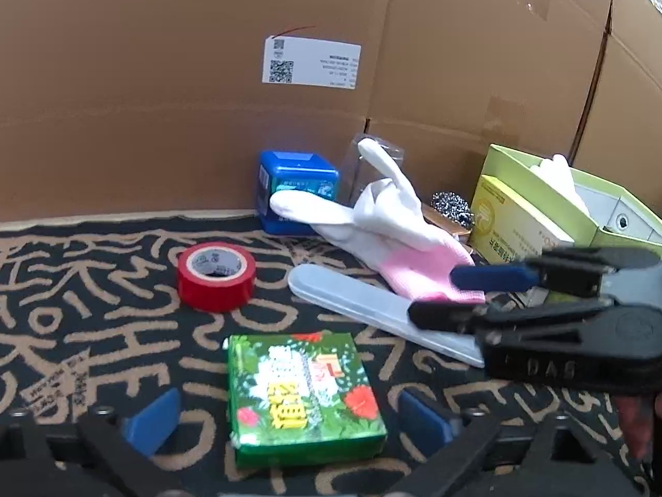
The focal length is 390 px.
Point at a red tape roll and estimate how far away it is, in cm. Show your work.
Location: (203, 284)
Opposite edges: (177, 277), (255, 277)
Size in the image = 255 − 177 = 78 px
True size ≈ 4.4 cm
Distance from the camera = focal length × true size ÷ size in the image = 390 × 4.4 ÷ 78 = 22.0 cm
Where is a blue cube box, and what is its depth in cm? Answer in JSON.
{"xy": [307, 172], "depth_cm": 27.7}
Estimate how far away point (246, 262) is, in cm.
22.9
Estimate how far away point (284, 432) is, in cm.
14.0
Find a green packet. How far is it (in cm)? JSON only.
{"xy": [301, 398], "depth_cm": 15.4}
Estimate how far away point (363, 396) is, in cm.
15.9
